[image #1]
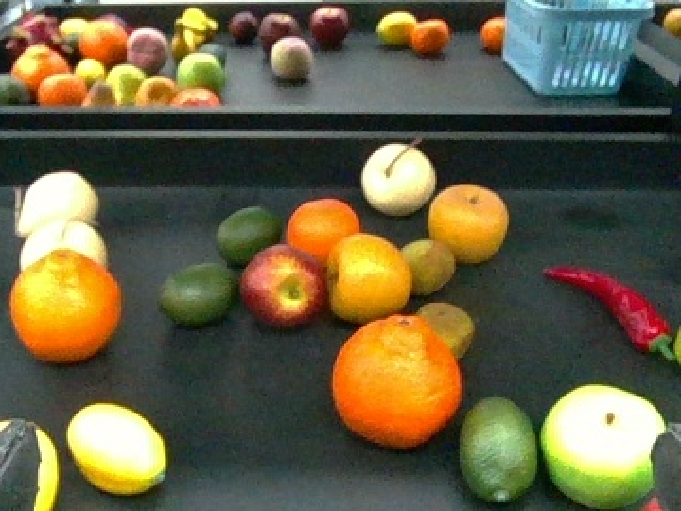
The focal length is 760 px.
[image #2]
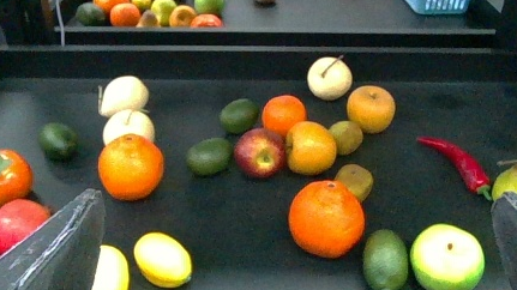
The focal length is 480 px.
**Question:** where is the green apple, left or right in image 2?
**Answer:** Right

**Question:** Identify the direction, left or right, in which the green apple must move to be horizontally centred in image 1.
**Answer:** Left

